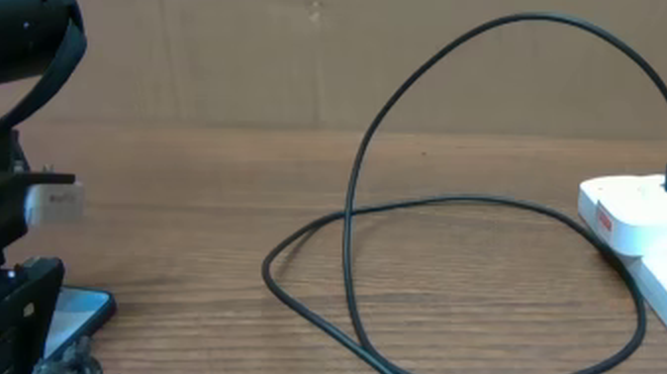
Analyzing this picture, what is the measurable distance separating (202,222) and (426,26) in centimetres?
26.3

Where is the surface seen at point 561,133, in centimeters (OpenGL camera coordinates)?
(22.1, 5.2, -59.7)

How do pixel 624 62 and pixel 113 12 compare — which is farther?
pixel 113 12

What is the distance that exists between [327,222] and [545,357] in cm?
20.2

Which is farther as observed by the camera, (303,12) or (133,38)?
(133,38)

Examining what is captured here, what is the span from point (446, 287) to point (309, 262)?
0.319 feet

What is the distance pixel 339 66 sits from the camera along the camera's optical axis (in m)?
0.624

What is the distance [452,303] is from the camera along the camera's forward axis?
394mm

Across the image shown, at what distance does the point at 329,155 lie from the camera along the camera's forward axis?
1.952 feet

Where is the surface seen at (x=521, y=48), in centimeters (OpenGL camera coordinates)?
(17.4, 12.8, -57.1)

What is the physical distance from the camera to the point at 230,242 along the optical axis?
1.576 feet

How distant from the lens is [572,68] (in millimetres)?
566

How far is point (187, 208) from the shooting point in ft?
1.743

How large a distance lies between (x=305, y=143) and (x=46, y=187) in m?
0.275

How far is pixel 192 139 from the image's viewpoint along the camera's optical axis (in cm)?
65.2

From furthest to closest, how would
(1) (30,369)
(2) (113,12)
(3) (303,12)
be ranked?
(2) (113,12) > (3) (303,12) > (1) (30,369)

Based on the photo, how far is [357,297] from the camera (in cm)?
40.9

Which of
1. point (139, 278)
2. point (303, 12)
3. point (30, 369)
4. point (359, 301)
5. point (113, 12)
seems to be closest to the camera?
point (30, 369)

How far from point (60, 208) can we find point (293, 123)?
0.980 feet

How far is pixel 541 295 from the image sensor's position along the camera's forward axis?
0.389 meters

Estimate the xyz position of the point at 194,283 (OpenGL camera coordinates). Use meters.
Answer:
(-0.087, -0.062, -0.440)

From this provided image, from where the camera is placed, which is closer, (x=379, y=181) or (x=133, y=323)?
(x=133, y=323)

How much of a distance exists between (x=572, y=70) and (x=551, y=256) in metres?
0.223
